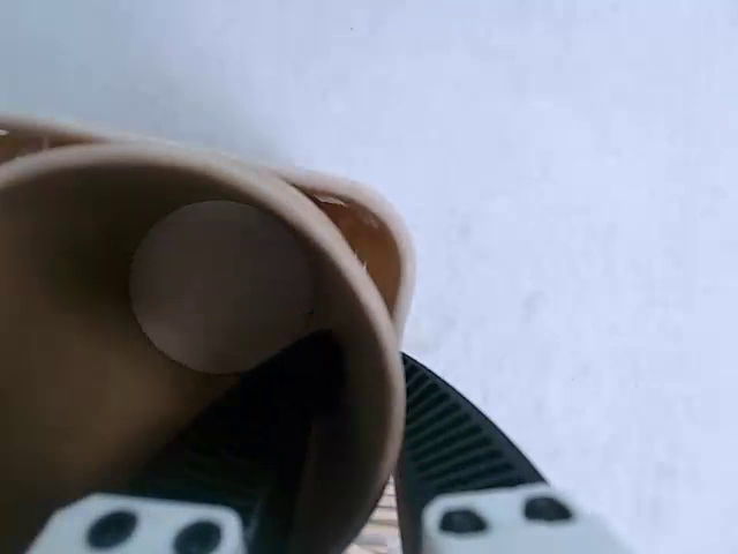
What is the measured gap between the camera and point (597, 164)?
251 mm

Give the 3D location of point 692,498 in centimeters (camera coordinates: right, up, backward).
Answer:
(14.8, -10.4, -24.6)

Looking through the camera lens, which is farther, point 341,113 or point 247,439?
point 341,113

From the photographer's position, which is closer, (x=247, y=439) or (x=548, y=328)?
(x=247, y=439)

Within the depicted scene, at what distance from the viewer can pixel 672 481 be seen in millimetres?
247

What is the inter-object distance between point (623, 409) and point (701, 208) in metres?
0.103

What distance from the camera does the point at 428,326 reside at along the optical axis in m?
0.251

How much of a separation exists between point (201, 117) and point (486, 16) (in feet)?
0.483

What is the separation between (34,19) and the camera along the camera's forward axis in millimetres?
259

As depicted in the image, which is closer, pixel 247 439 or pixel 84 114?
pixel 247 439

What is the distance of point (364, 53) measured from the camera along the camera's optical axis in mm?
255

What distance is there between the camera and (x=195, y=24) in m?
0.257

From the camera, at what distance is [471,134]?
25.3 cm

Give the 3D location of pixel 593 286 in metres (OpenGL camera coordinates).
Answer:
(0.102, -0.004, -0.250)

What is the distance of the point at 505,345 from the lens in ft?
0.820

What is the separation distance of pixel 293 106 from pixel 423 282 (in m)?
0.107

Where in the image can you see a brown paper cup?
[208, 300]

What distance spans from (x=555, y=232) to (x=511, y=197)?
27mm
